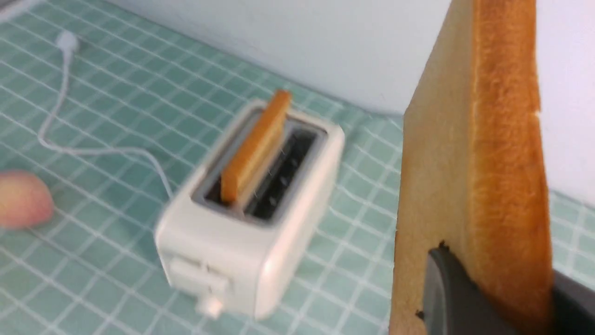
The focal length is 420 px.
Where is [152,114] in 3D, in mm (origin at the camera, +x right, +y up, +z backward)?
(-247, 98, -680)

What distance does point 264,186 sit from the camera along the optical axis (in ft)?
1.39

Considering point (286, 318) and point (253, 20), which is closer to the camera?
point (286, 318)

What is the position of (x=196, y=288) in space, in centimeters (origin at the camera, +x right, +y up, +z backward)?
(-12.1, -12.4, -46.4)

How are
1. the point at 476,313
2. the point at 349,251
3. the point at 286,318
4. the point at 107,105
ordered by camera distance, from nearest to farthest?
the point at 476,313 < the point at 286,318 < the point at 349,251 < the point at 107,105

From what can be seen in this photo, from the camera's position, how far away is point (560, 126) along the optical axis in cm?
57.7

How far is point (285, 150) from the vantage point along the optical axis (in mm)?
454

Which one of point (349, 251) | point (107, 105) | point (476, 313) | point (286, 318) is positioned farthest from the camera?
point (107, 105)

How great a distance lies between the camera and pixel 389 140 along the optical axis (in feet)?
2.21

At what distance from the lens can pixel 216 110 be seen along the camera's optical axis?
69.3cm

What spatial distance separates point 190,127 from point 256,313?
331 mm

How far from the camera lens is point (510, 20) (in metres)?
0.10

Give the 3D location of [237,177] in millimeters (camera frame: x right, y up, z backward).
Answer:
(-61, -2, -371)

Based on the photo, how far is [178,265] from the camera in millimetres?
415

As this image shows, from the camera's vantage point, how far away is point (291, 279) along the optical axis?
53.7cm

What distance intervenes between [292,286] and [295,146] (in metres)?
0.19

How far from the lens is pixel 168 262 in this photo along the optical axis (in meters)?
0.43

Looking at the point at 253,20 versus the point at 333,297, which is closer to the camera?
the point at 333,297

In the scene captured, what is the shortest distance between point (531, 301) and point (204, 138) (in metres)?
0.61

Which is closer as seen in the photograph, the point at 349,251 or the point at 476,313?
the point at 476,313

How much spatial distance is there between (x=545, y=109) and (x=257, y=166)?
1.327ft

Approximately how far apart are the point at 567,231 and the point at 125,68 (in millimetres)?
749

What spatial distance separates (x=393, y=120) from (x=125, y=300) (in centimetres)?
47.1
